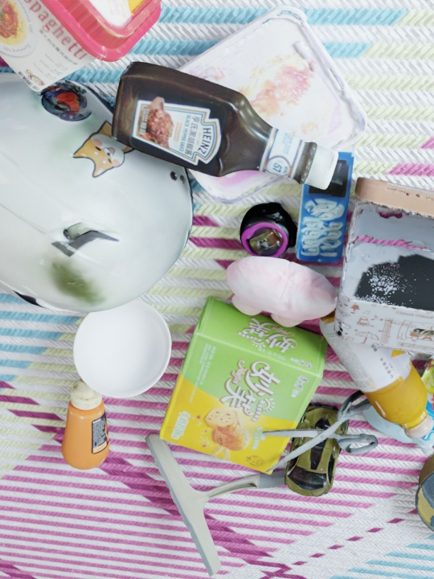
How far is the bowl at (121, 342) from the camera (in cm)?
89.6
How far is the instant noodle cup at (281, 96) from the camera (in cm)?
67.5
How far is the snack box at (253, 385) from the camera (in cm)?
91.5
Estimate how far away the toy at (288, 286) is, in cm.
79.4
